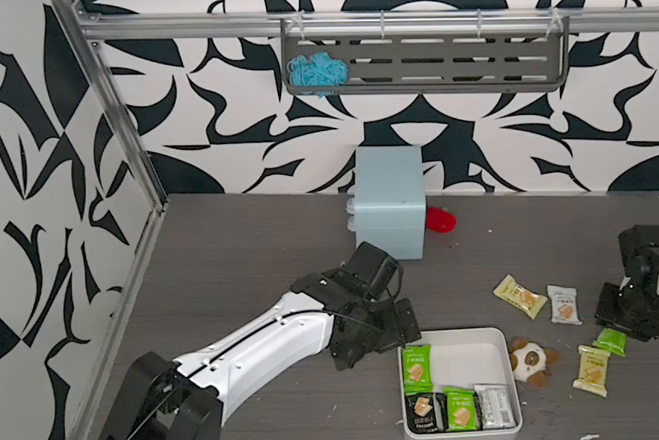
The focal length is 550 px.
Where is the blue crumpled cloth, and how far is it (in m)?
(319, 73), 0.925 m
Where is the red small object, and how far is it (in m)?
(438, 221), 1.175 m
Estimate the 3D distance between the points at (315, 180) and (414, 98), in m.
0.297
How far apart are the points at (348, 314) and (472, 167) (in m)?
0.684
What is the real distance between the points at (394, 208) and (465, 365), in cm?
30.3
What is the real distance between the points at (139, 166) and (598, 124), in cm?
96.8
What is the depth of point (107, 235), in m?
1.091
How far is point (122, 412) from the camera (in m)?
0.471
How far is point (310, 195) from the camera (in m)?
1.252
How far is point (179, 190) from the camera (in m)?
1.254
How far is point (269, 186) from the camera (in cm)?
124.1
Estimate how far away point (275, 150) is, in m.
1.164
